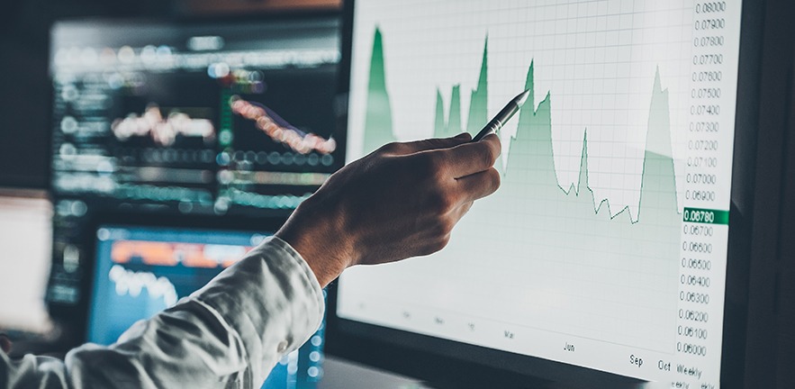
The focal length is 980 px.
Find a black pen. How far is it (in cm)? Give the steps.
Location: (503, 115)
Opposite edges: (474, 141), (529, 91)
Apparent size = sqrt((529 - 474)**2 + (141 - 91)**2) = 74 px
Real size ~ 6.7 cm
Distance = focal length * real size / apparent size = 980 * 6.7 / 74 = 88.7 cm
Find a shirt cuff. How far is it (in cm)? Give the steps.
Location: (266, 302)
Opposite edges: (263, 242), (272, 365)
Apparent size = sqrt((272 - 263)**2 + (365 - 242)**2) = 123 px
Real size ~ 9.7 cm
Distance = focal length * real size / apparent size = 980 * 9.7 / 123 = 77.3 cm
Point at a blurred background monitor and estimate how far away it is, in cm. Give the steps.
Location: (185, 125)
Opposite edges: (50, 182), (337, 63)
Apparent size = sqrt((337 - 50)**2 + (182 - 63)**2) = 311 px
Real size ~ 49.9 cm
Distance = focal length * real size / apparent size = 980 * 49.9 / 311 = 157.2 cm
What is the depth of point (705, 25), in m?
0.78
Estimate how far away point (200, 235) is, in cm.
117.3
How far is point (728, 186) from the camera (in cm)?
76.1
